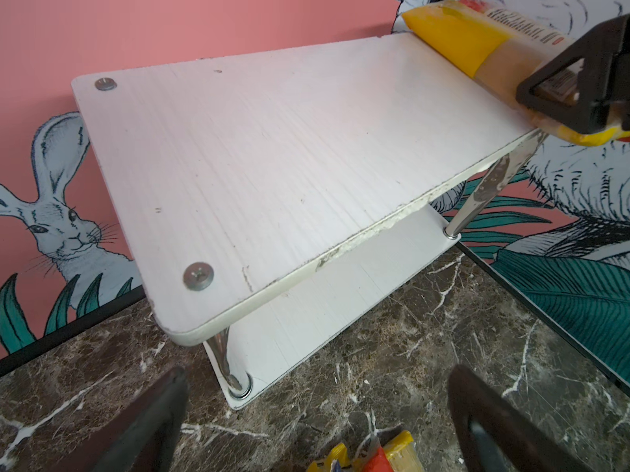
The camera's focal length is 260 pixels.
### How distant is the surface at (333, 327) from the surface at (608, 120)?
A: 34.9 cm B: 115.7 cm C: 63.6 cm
A

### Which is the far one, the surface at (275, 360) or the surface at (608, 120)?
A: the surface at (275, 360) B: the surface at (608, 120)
A

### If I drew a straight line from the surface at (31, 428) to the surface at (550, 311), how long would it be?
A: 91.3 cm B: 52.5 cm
A

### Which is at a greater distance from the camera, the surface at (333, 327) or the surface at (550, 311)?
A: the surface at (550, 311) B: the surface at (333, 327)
A

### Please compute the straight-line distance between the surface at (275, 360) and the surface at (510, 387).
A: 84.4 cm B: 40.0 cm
B

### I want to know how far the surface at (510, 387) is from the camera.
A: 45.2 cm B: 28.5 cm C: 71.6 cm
A

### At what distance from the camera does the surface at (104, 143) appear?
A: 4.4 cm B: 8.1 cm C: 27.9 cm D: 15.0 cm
D

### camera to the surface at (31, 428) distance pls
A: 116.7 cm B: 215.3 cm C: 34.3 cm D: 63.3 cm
C

